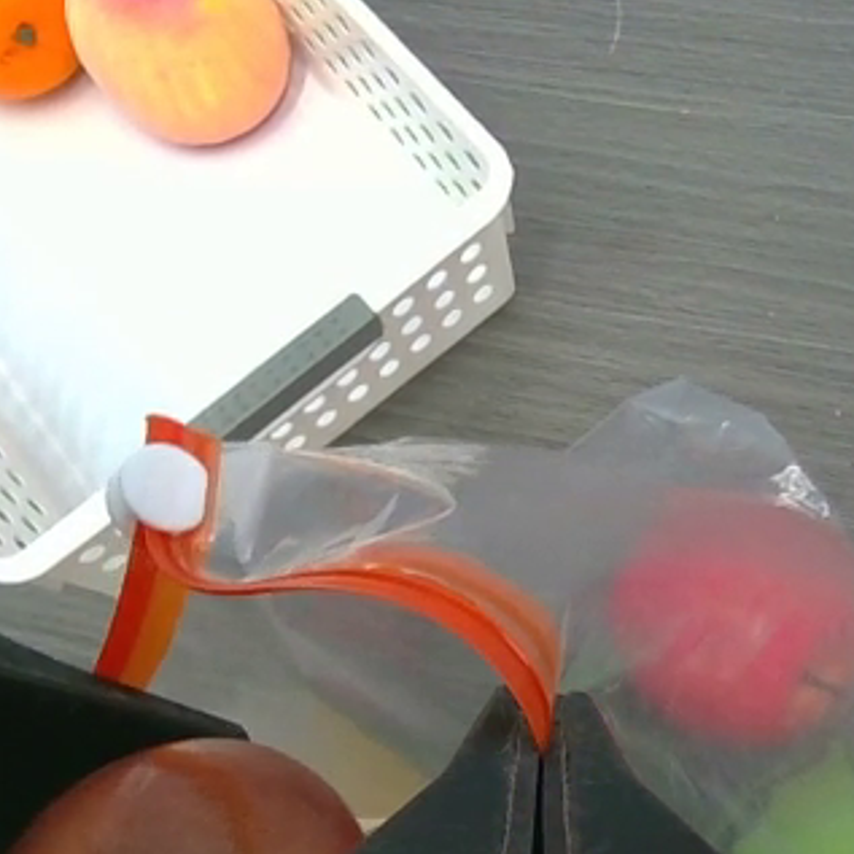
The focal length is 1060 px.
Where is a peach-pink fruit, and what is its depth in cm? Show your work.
Pixel: (179, 33)
Endpoints: (74, 36), (286, 36)
Size in pixels = 286 - 74 = 212 px
Physical size ≈ 7.8 cm
Distance = focal length * physical size / size in pixels = 1060 * 7.8 / 212 = 39.0 cm
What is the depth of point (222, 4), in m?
0.387
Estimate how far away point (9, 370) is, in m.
0.427
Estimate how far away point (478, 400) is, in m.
0.406
